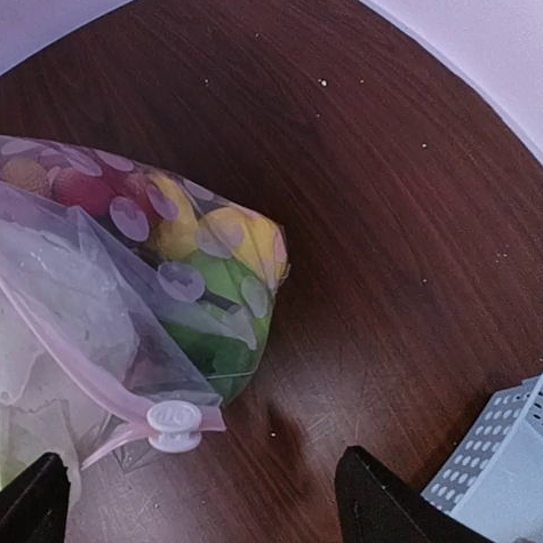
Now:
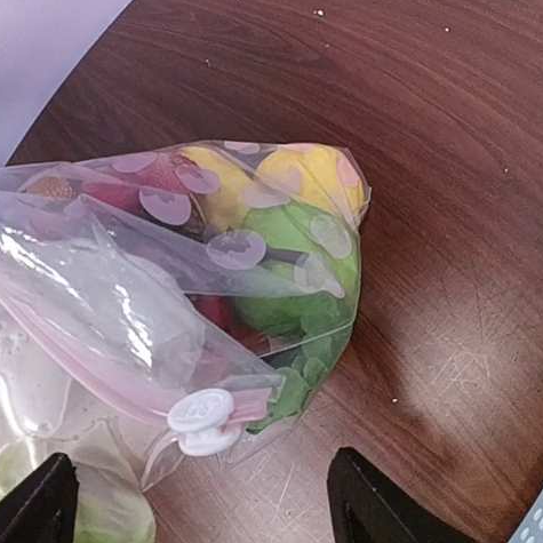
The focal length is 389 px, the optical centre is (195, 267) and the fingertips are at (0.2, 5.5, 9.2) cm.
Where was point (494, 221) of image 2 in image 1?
[399, 317]
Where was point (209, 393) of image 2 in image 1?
[180, 404]
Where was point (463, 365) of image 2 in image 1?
[337, 423]
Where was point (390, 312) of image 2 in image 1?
[290, 361]
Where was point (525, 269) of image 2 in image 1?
[411, 363]
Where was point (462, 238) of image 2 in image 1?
[369, 322]
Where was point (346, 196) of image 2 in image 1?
[274, 267]
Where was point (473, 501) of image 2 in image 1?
[318, 534]
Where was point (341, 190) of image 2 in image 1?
[271, 261]
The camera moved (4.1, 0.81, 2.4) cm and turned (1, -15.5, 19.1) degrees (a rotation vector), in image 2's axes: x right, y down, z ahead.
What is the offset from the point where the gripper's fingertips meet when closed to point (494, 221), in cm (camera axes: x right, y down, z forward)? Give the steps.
Same point in image 1: (399, 317)
Lens distortion: too large to triangulate
Estimated depth: about 22.0 cm
Right of the camera: about 21.5 cm
Down from the camera: about -3.3 cm
From the fingertips = (right, down, depth) - fingertips = (21.5, -3.3, 22.0) - (0.2, 5.5, 9.2) = (21.3, -8.8, 12.8) cm
Would closing now pinch that exact spot? no
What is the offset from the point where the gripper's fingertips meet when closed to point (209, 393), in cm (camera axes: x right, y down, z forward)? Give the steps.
Same point in image 1: (180, 404)
Lens distortion: small
With the camera's turn undone = (180, 404) rotated by (-1, 15.5, -19.1) degrees = (335, 397)
Shift in x = 335 - 209 = 126 px
Pixels from centre = 335 - 195 = 140 px
Depth = (focal length * move right - pixels from centre * move ahead) / shift = (389 * 4.1 - 140 * 2.4) / 126 = (1594.9 - 336) / 126 = 1258.9 / 126 = 10.0 cm
Right of the camera = (x - centre x) * depth / focal length = (209 - 195) * 10.0 / 389 = 0.4 cm
Down from the camera = (y - centre y) * depth / focal length = (393 - 267) * 10.0 / 389 = 3.2 cm
From the fingertips = (right, down, depth) - fingertips = (0.4, 3.2, 10.0) - (0.2, 5.5, 9.2) = (0.2, -2.3, 0.8) cm
Would closing now pinch that exact spot? no
